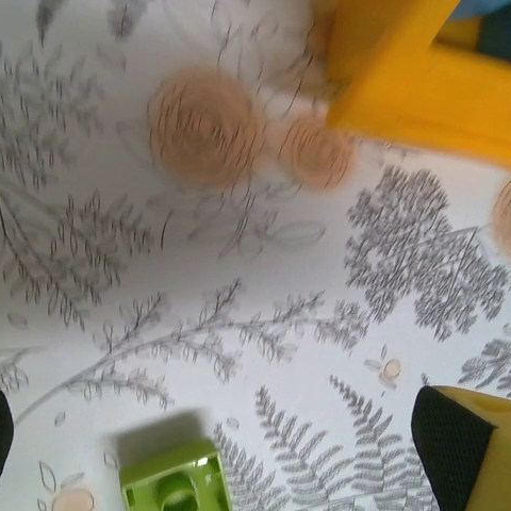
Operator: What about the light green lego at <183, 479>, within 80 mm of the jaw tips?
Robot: Yes
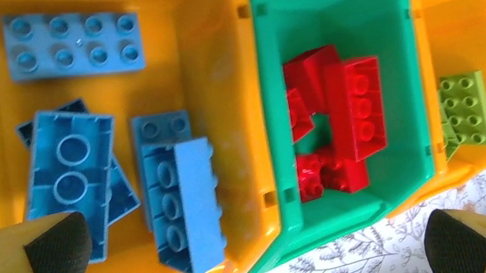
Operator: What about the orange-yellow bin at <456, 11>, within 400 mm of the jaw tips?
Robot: Yes
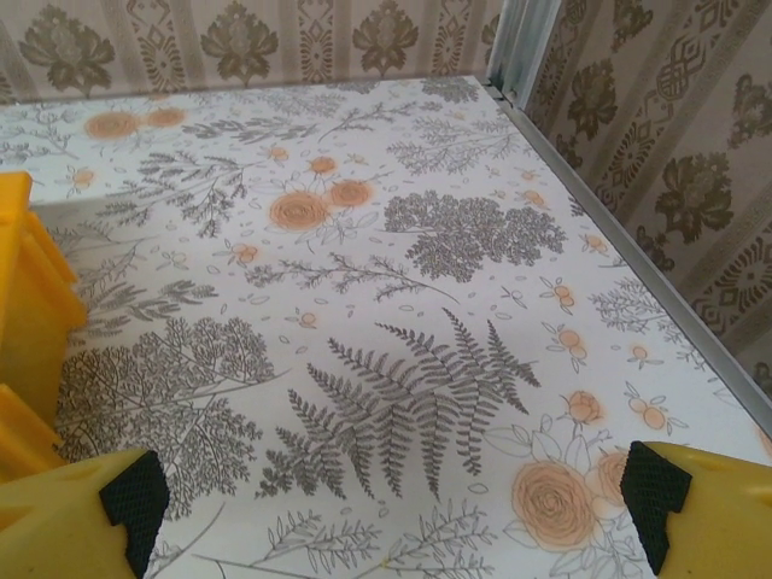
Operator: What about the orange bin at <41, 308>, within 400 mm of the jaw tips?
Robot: Yes
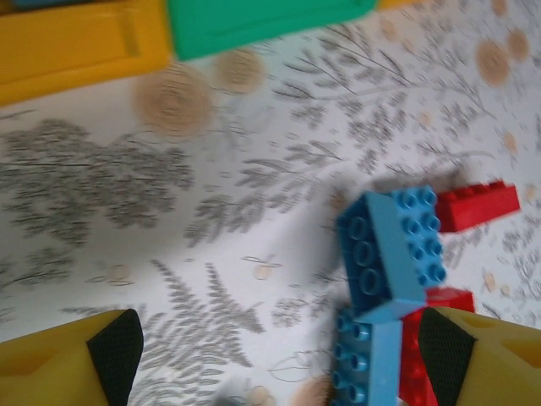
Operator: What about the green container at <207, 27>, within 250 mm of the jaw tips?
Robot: Yes
